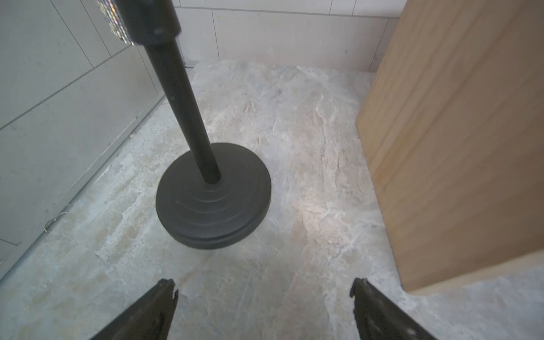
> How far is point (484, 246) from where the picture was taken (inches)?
Around 3.6 in.
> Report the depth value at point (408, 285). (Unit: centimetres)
Point (408, 285) sits about 13.9 cm away.
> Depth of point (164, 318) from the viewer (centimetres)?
Approximately 8.6 cm.
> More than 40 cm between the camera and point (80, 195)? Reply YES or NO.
NO
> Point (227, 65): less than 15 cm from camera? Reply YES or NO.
NO
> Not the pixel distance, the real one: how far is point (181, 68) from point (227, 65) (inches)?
Just about 11.6 in.
